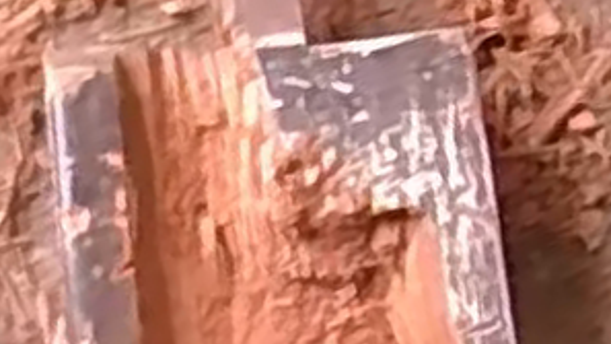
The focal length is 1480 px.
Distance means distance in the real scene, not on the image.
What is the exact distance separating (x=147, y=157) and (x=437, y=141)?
0.304ft

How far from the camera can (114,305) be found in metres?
0.455

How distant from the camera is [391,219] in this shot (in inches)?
18.15

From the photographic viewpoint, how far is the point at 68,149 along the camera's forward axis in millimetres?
463

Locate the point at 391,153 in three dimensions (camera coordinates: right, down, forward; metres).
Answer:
(0.027, -0.006, 0.455)

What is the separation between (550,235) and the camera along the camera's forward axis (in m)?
0.507

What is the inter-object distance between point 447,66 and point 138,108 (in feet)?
0.324

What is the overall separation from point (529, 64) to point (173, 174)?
5.24 inches

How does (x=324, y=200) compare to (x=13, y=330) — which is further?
(x=13, y=330)

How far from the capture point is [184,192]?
476 millimetres

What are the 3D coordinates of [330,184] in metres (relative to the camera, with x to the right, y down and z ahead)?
(0.008, 0.004, 0.457)

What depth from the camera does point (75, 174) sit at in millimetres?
460

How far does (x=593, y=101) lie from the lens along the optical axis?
1.687ft

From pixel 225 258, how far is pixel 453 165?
0.079 m

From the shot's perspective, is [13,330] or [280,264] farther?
[13,330]

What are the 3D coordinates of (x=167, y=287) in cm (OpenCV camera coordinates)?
(-4.3, 3.6, 47.1)

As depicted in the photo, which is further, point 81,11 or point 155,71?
point 81,11

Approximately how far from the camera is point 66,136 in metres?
0.464

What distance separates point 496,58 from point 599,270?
8.2cm

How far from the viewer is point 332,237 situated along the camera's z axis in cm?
46.5

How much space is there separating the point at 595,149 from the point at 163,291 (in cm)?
15.8
